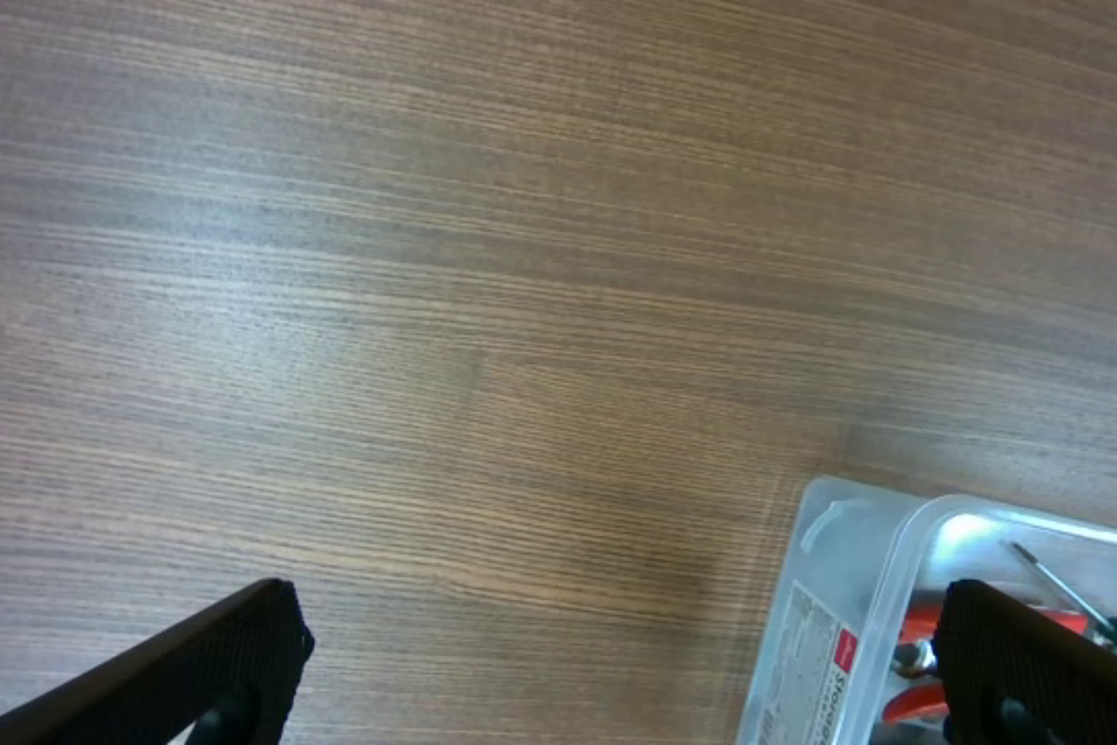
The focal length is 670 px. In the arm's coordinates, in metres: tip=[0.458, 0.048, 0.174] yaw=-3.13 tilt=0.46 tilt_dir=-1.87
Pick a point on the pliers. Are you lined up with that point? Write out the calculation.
Pliers: pixel (921, 702)
Where the gripper would land: (556, 445)
Gap right in the picture: about 0.160 m
Gap up in the picture: about -0.112 m
Picture right, in the arm's axes = (cos(yaw), sin(yaw)) = (cos(-3.13), sin(-3.13)) = (-1.000, -0.012)
Picture up, in the arm's axes = (-sin(yaw), cos(yaw)) = (0.012, -1.000)
Move = gap right * picture right + gap up * picture up = 0.160 * (-1.000, -0.012) + (-0.112) * (0.012, -1.000) = (-0.161, 0.110) m
Target = tip + move = (0.458, 0.048) + (-0.161, 0.110) = (0.297, 0.158) m
Length of the move = sqrt((-0.161)^2 + 0.110^2) = 0.195 m
Lined up (within 0.02 m)? 0.195 >= 0.02, so no
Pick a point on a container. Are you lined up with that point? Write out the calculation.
Container: pixel (884, 545)
Where the gripper would land: (556, 445)
Gap right in the picture: about 0.098 m
Gap up in the picture: about -0.021 m
Picture right, in the arm's axes = (cos(yaw), sin(yaw)) = (cos(-3.13), sin(-3.13)) = (-1.000, -0.012)
Picture up, in the arm's axes = (-sin(yaw), cos(yaw)) = (0.012, -1.000)
Move = gap right * picture right + gap up * picture up = 0.098 * (-1.000, -0.012) + (-0.021) * (0.012, -1.000) = (-0.098, 0.020) m
Target = tip + move = (0.458, 0.048) + (-0.098, 0.020) = (0.360, 0.068) m
Length of the move = sqrt((-0.098)^2 + 0.020^2) = 0.100 m
Lined up (within 0.02 m)? 0.100 >= 0.02, so no
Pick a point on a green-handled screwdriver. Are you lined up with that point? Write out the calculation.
Green-handled screwdriver: pixel (1113, 628)
Where the gripper would land: (556, 445)
Gap right in the picture: about 0.266 m
Gap up in the picture: about -0.089 m
Picture right, in the arm's axes = (cos(yaw), sin(yaw)) = (cos(-3.13), sin(-3.13)) = (-1.000, -0.012)
Picture up, in the arm's axes = (-sin(yaw), cos(yaw)) = (0.012, -1.000)
Move = gap right * picture right + gap up * picture up = 0.266 * (-1.000, -0.012) + (-0.089) * (0.012, -1.000) = (-0.267, 0.086) m
Target = tip + move = (0.458, 0.048) + (-0.267, 0.086) = (0.191, 0.134) m
Length of the move = sqrt((-0.267)^2 + 0.086^2) = 0.281 m
Lined up (within 0.02 m)? 0.281 >= 0.02, so no
